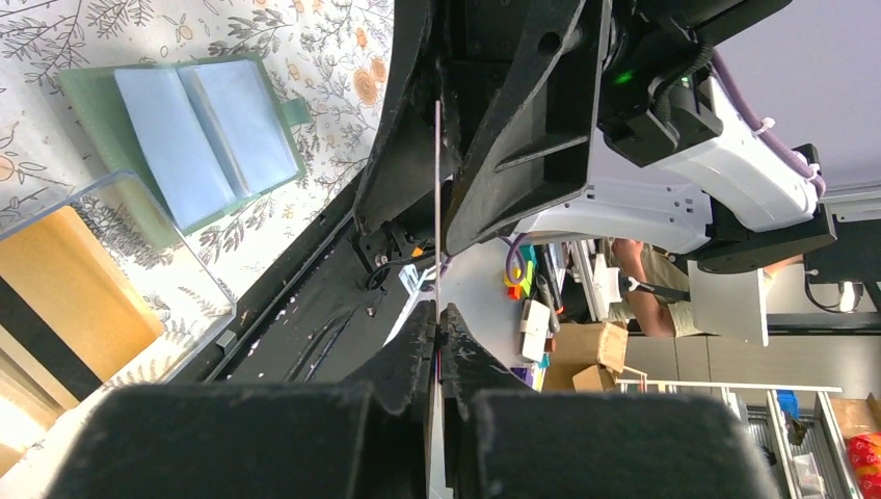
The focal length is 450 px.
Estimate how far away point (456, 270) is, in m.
0.63
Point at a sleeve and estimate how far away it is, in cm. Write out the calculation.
Location: (677, 306)
Opposite edges: (679, 301), (688, 334)
Apparent size = √((688 − 679)² + (334 − 301)²) = 34 px
True size ≈ 11.6 cm
Distance = focal length × true size ÷ apparent size = 450 × 11.6 ÷ 34 = 153.5 cm
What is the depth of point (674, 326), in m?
1.47
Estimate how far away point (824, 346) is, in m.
3.48
